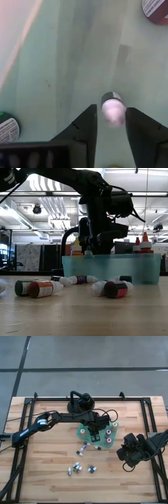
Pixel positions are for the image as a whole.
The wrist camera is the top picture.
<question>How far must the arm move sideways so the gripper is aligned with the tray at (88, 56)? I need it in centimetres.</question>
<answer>left by 2.0 centimetres</answer>
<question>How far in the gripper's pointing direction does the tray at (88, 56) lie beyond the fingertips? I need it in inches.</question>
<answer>1.6 inches</answer>
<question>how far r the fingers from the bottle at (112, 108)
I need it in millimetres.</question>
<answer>10 millimetres</answer>
